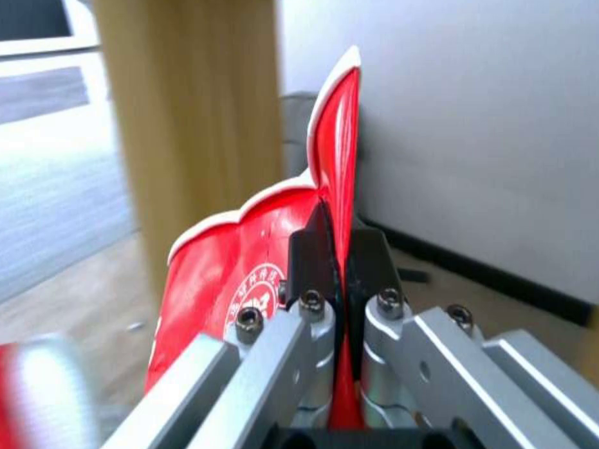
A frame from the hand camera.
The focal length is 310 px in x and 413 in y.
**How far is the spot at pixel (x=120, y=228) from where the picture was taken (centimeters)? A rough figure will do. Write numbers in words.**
one hundred twenty-one centimetres

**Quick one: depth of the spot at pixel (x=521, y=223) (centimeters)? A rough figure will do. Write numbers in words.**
seventy-seven centimetres

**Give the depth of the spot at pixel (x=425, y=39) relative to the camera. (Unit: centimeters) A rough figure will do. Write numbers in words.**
seventy-nine centimetres

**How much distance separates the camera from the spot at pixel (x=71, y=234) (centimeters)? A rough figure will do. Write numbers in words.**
one hundred nineteen centimetres

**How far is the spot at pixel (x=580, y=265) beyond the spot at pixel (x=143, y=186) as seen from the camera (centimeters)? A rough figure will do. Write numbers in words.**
eighteen centimetres

